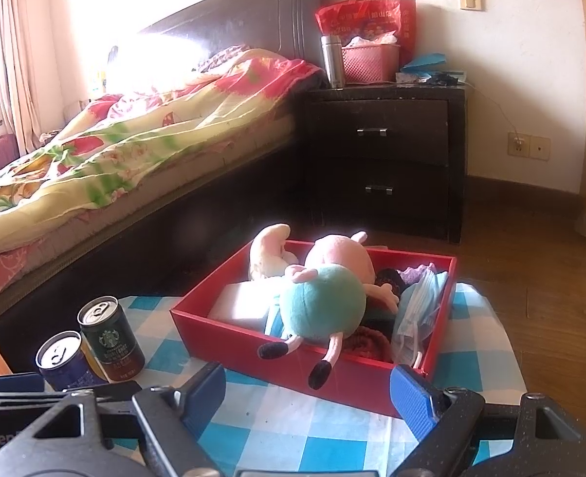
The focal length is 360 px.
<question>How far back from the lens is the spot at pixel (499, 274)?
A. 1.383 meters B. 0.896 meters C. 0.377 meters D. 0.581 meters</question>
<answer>B</answer>
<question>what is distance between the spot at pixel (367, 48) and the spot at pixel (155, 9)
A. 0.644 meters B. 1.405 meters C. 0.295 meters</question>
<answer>B</answer>
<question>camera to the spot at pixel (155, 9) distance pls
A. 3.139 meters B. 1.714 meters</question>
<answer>B</answer>
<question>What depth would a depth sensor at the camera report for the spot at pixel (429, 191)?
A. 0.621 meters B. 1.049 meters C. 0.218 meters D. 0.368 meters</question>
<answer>B</answer>
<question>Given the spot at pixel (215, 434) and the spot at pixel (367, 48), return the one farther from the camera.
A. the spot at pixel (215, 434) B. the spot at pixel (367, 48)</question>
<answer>B</answer>
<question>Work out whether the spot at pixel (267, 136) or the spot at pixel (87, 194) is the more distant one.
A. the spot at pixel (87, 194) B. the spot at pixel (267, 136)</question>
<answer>B</answer>
